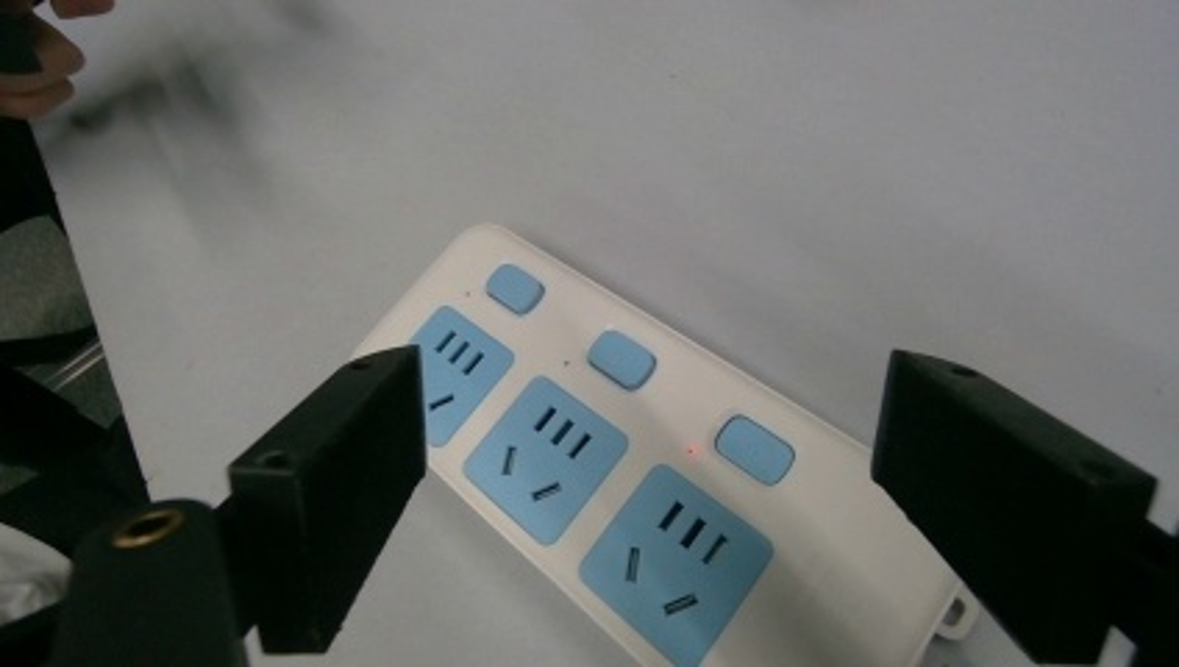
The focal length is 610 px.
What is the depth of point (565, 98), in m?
0.254
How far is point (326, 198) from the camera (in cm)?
26.7
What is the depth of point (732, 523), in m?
0.138
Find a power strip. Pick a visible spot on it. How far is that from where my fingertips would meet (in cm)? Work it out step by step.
Where the fingertips would meet: pixel (635, 379), depth: about 11.2 cm
Power strip: pixel (677, 493), depth: about 14.4 cm
Ahead = object depth - fingertip depth = 14.4 - 11.2 = 3.2 cm
Right of the fingertips: about 1.2 cm
Down from the fingertips: about 3.0 cm
Distance = sqrt(ahead^2 + right^2 + down^2) = sqrt(3.2^2 + 1.2^2 + 3.0^2) = 4.5 cm
